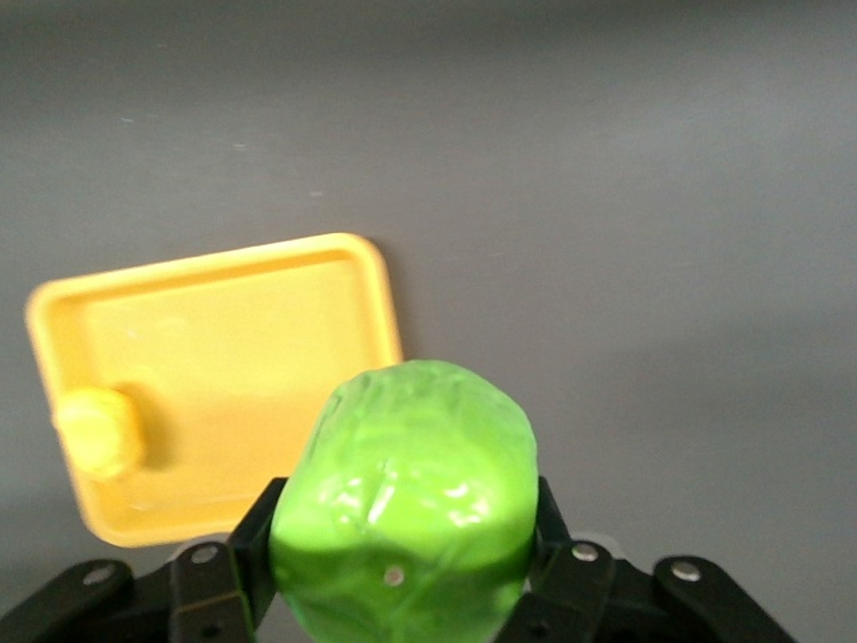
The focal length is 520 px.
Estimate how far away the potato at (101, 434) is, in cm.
47.1
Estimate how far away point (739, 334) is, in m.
0.469
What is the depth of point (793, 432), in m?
0.482
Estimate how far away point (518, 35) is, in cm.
43.7
